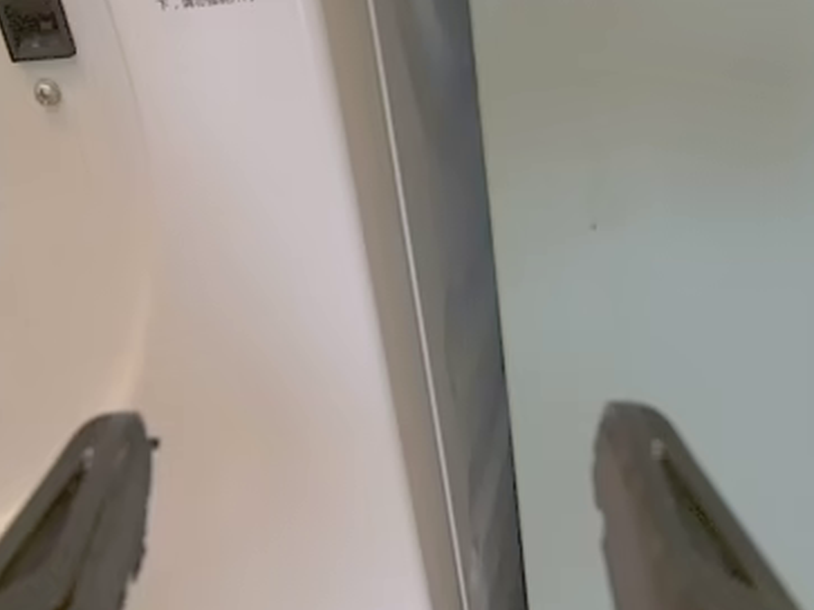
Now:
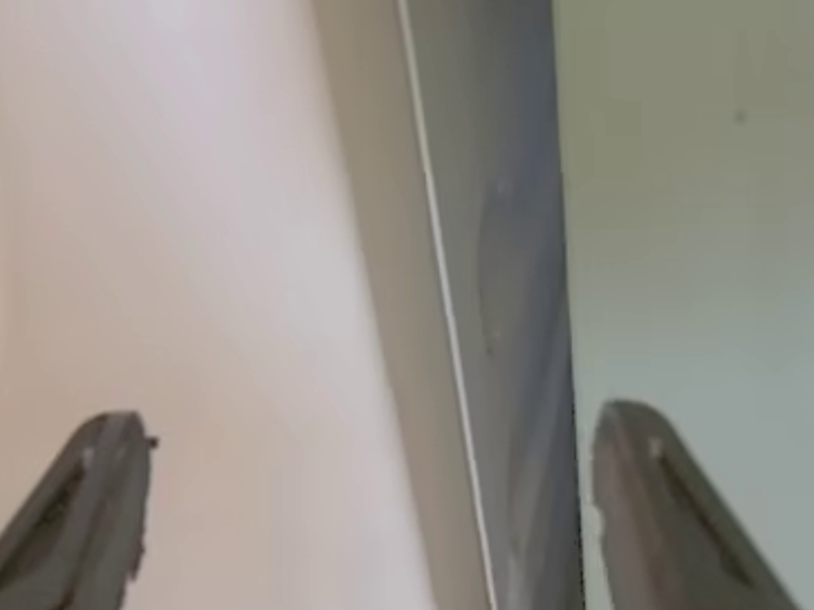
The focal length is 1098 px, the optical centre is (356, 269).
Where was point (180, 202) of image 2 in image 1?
[269, 289]
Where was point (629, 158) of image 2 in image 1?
[535, 259]
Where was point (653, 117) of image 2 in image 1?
[548, 236]
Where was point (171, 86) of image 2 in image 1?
[269, 221]
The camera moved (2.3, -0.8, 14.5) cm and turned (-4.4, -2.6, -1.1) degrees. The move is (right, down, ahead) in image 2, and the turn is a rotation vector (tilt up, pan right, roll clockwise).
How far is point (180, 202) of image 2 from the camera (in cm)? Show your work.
Same point in image 1: (269, 289)
Lens distortion: small
Without the rotation = (269, 289) rotated by (4.4, 2.6, 1.1) degrees = (319, 203)
Disparity in x = 319 - 180 = 139 px
Pixels from centre = 319 - 356 = -37 px
Depth = (focal length · move right - pixels from centre · move ahead) / disparity = (1098 · 2.3 - (-37) · 14.5) / 139 = (2525.4 - (-536.5)) / 139 = 3061.9 / 139 = 22.0 cm
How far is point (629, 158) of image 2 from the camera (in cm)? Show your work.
Same point in image 1: (535, 259)
Lens distortion: small
Without the rotation = (535, 259) rotated by (4.4, 2.6, 1.1) degrees = (588, 178)
Disparity in x = 588 - 629 = -41 px
Pixels from centre = 588 - 356 = 232 px
Depth = (focal length · move right - pixels from centre · move ahead) / disparity = (1098 · 2.3 - 232 · 14.5) / (-41) = (2525.4 - 3364) / (-41) = -838.6 / (-41) = 20.5 cm
